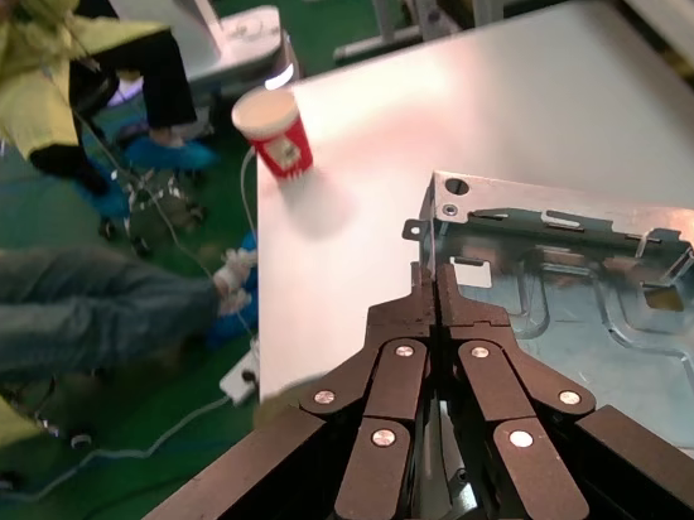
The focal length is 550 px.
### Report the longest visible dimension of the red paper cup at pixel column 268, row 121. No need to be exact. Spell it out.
twelve centimetres

